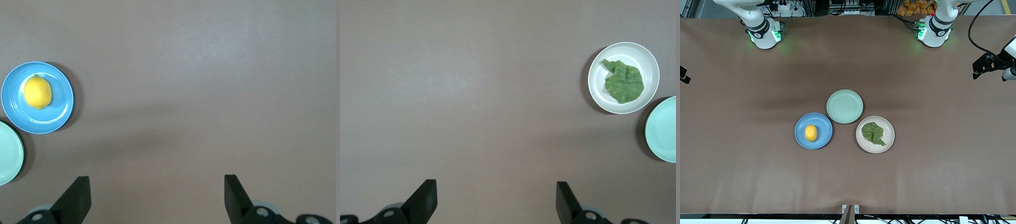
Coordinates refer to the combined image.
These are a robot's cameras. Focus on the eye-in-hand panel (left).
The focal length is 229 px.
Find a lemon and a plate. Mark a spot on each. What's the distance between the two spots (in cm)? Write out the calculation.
Lemon: pixel (37, 92), depth ≈ 57.1 cm
Plate: pixel (63, 102), depth ≈ 62.6 cm
Difference across the image ≈ 4.9 cm
Depth difference = 62.6 - 57.1 = 5.5 cm
Straight-line distance = √(difference across the image² + depth difference²) = √(4.9² + 5.5²) = 7.4 cm
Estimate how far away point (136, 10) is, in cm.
60.5
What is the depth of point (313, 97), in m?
0.618
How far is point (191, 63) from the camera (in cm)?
61.6
